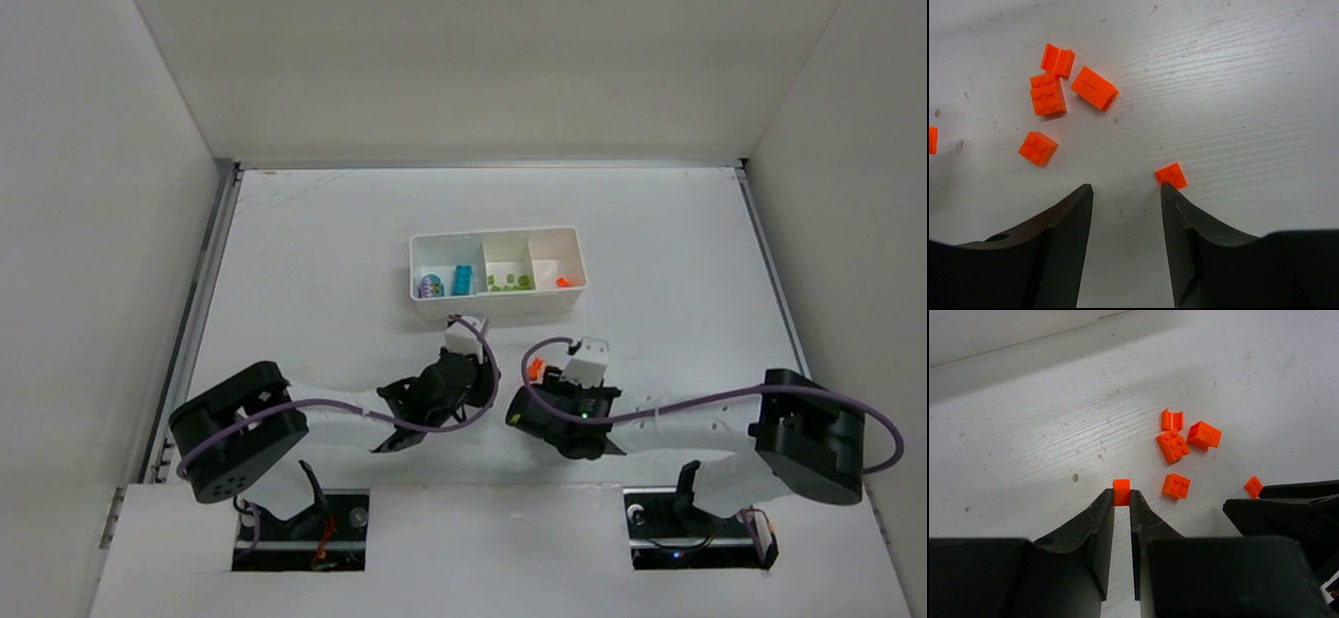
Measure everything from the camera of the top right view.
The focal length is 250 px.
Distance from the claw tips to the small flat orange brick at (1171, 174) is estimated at 31 mm.
